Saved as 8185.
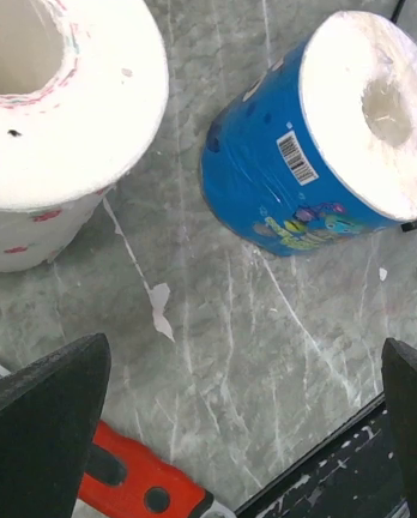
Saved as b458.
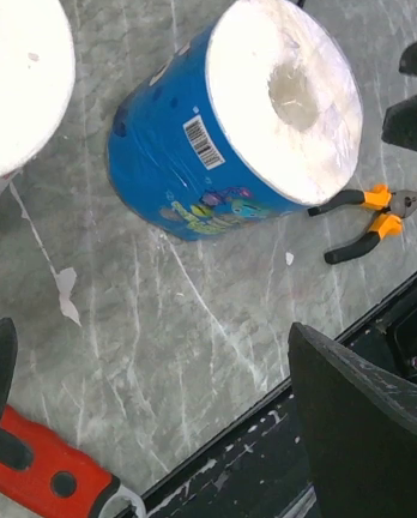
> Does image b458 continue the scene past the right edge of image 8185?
Yes.
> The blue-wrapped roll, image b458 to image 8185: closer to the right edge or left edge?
Right edge.
